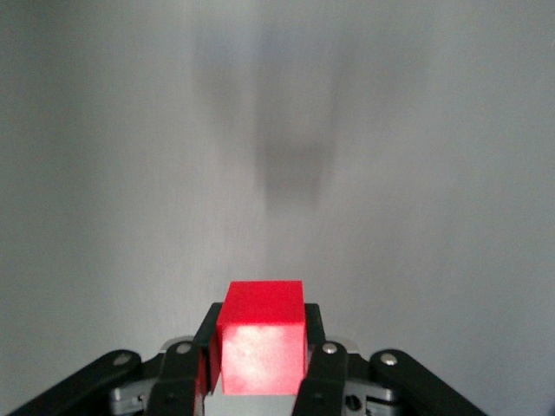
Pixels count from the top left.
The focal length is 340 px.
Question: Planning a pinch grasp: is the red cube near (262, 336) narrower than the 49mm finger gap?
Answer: yes

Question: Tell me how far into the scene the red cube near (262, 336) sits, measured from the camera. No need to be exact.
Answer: 127mm

